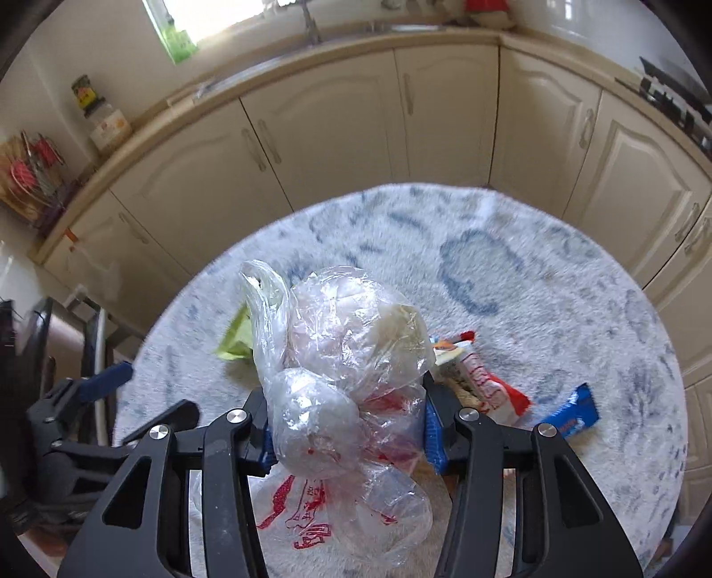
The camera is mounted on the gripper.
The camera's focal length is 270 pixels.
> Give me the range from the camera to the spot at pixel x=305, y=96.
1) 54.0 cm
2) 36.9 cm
1) 54.0 cm
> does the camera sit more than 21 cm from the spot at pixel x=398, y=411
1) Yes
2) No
2) No
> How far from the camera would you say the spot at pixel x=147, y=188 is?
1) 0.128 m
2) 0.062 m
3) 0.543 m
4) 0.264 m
3) 0.543 m
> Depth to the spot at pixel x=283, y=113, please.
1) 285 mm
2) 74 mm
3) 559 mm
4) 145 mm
3) 559 mm
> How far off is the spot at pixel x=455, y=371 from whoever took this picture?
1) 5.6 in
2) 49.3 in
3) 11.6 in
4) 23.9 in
1) 5.6 in
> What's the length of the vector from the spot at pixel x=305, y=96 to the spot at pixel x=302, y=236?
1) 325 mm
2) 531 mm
2) 531 mm
